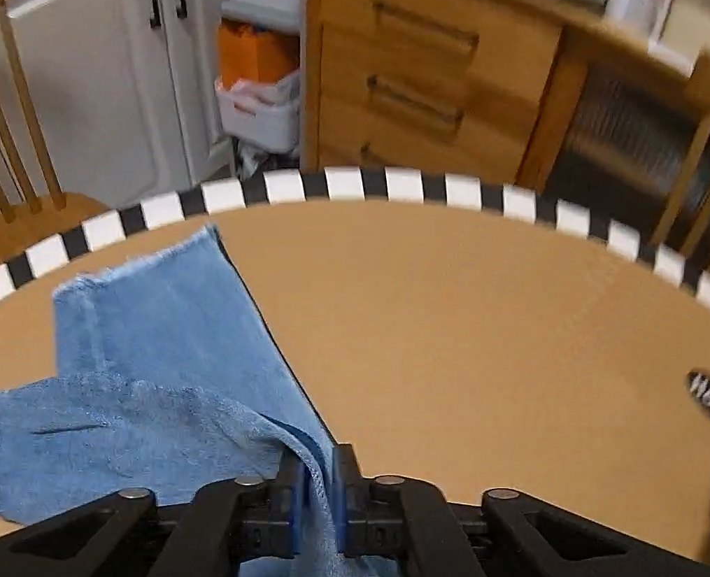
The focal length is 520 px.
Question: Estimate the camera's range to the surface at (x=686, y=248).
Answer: ~58.7 centimetres

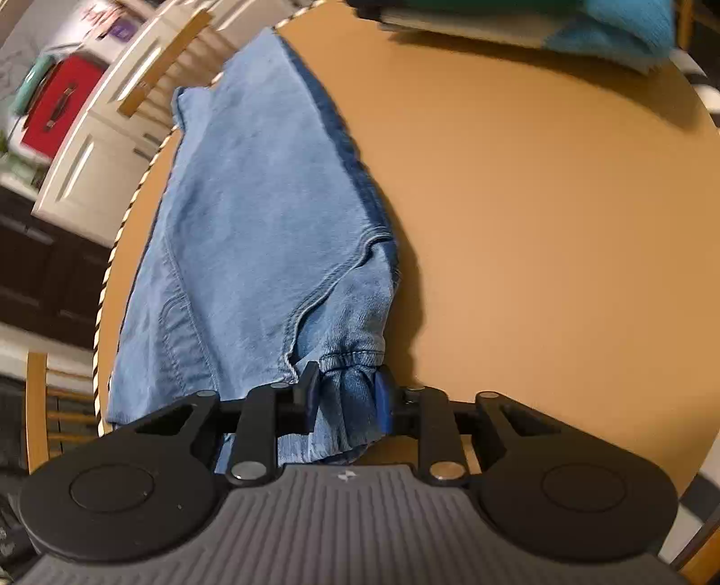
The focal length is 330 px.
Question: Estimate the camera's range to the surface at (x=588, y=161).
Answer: ~13.7 centimetres

